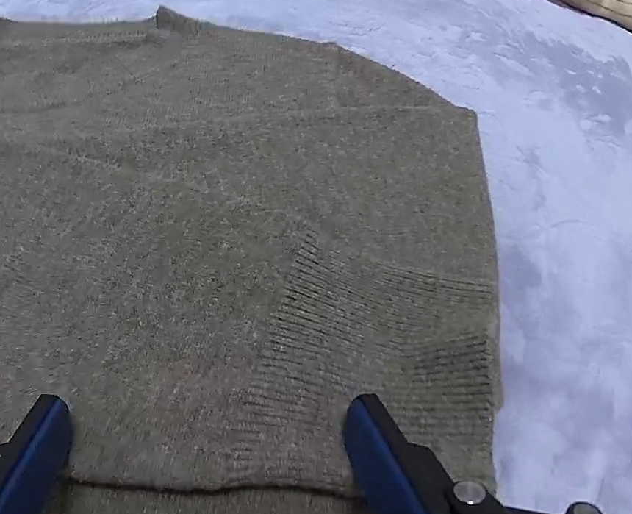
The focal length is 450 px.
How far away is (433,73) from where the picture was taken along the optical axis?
252 mm

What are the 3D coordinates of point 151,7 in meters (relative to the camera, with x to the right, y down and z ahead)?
(-0.099, -0.169, 0.255)

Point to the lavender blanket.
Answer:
(622, 240)

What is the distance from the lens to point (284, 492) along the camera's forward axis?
113mm

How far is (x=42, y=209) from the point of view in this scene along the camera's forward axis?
0.483 ft

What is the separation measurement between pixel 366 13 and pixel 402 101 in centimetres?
10.0

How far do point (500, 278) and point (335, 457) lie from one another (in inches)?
4.13

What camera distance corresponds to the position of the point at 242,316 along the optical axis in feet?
0.468

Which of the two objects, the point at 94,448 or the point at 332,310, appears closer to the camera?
the point at 94,448

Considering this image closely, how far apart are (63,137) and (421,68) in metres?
0.203

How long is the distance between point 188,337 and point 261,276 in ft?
0.107

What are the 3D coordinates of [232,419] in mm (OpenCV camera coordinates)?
(-23, 47, 123)

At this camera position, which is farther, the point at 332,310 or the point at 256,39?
the point at 256,39

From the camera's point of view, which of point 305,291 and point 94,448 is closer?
point 94,448

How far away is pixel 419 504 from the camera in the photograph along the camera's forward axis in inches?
2.95

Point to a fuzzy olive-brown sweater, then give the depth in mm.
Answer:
(115,240), 148 mm

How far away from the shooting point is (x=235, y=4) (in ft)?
0.866

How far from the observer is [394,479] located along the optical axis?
8.5cm

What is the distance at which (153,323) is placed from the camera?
0.444 ft
